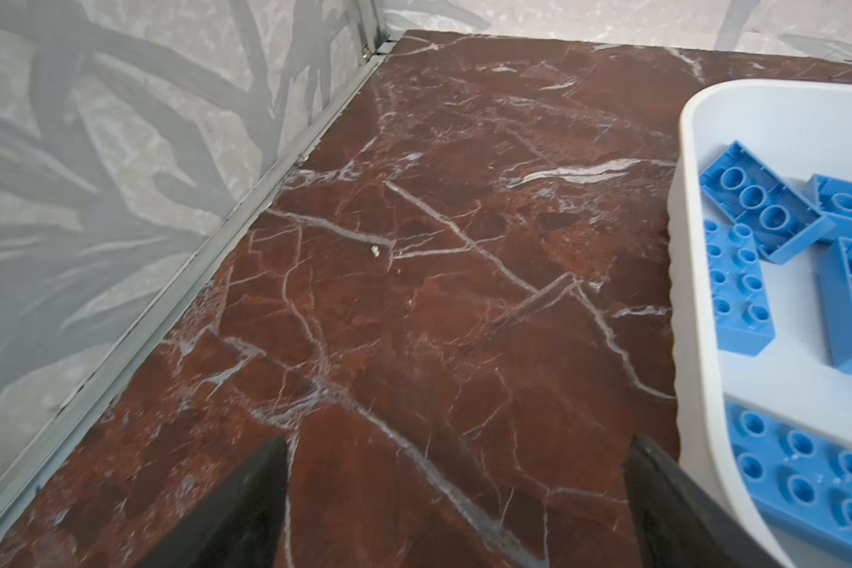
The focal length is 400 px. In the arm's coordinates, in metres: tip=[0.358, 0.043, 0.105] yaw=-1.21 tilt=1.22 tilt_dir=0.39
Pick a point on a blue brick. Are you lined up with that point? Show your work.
Blue brick: pixel (848, 503)
Going straight down, the gripper lands at: (472, 538)
Offset right in the image ≈ 0.135 m
Offset up in the image ≈ 0.003 m
Image right, in the arm's axes = (cos(yaw), sin(yaw)) = (cos(-1.21), sin(-1.21)) = (0.353, -0.936)
Image up, in the arm's axes = (-sin(yaw), cos(yaw)) = (0.936, 0.353)
Move = offset right × image right + offset up × image up = 0.135 × (0.353, -0.936) + 0.003 × (0.936, 0.353) = (0.050, -0.125) m
Goal = tip + move = (0.358, 0.043) + (0.050, -0.125) = (0.408, -0.082) m
Distance to move = √(0.050² + (-0.125)²) = 0.135 m
Lined up (within 0.02 m)? 0.135 ≥ 0.02, so no
